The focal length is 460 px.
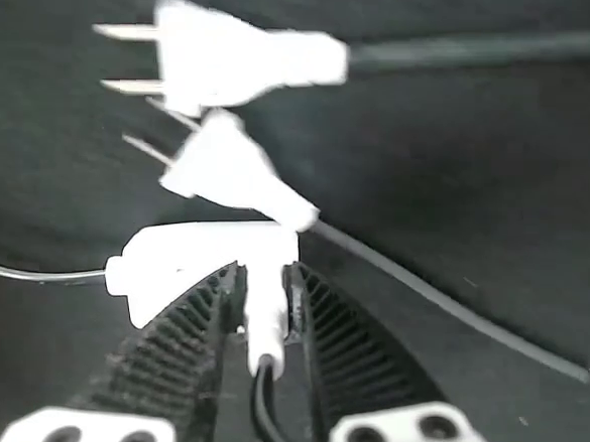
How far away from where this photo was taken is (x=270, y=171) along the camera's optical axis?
12.7 cm

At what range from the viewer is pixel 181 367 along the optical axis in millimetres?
91

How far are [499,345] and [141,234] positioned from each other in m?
0.13

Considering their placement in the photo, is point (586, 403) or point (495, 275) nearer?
point (495, 275)

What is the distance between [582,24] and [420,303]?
9.4cm

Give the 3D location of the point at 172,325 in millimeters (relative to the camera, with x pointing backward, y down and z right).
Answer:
(-102, 23, -27)

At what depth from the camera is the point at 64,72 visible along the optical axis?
0.12 meters

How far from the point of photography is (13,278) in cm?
16.0

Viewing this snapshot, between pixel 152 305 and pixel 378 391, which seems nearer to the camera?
pixel 378 391

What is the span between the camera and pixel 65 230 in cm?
14.7

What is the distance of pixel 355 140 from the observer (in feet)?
0.41

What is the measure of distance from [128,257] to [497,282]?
4.64 inches

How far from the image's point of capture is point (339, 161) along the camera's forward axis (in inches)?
5.04

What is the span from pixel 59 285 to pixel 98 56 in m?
0.09

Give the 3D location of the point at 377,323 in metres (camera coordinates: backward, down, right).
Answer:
(-0.104, 0.023, 0.019)

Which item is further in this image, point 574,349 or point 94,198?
point 574,349

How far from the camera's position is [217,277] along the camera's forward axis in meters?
0.12

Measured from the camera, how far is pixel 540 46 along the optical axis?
4.26 inches

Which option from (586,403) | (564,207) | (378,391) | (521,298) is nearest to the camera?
(378,391)

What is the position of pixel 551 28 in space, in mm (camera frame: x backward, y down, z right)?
(-106, -44, 59)

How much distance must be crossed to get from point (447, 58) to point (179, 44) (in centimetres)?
6.3

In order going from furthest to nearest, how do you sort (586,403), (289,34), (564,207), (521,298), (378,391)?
(586,403) > (521,298) > (564,207) > (289,34) > (378,391)

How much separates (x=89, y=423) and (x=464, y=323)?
12.9 cm
